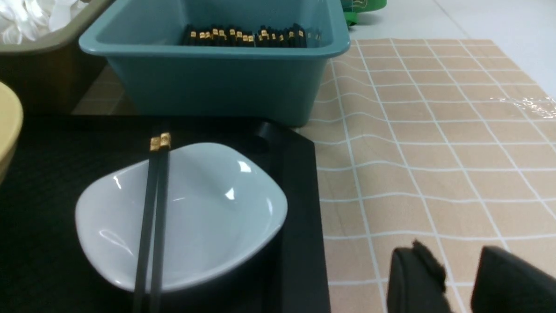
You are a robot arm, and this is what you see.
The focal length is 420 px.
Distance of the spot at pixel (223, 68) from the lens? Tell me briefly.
About 36.1 cm.
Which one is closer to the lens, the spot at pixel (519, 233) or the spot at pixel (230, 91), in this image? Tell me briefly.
Looks like the spot at pixel (519, 233).
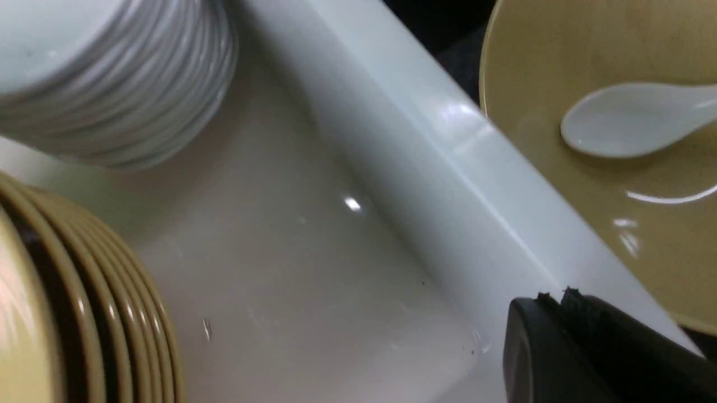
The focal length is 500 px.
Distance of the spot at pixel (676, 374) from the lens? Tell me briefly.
About 8.6 cm.
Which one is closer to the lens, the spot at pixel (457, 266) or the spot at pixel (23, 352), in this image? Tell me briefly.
Looks like the spot at pixel (23, 352).
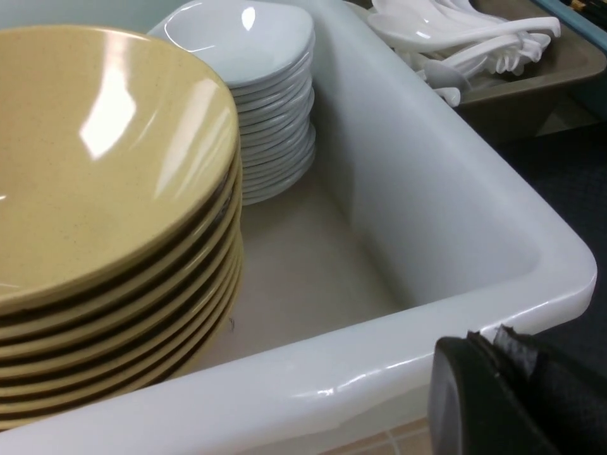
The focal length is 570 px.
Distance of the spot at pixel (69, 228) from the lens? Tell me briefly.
About 33.6 cm.
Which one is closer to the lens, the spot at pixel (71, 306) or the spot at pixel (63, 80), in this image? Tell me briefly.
Looks like the spot at pixel (71, 306).
